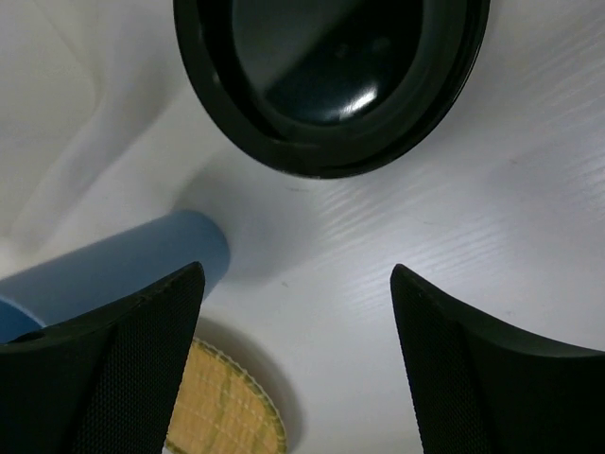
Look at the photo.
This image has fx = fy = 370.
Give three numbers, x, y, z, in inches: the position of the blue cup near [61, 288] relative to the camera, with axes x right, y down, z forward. (-4.3, 1.1, 6.4)
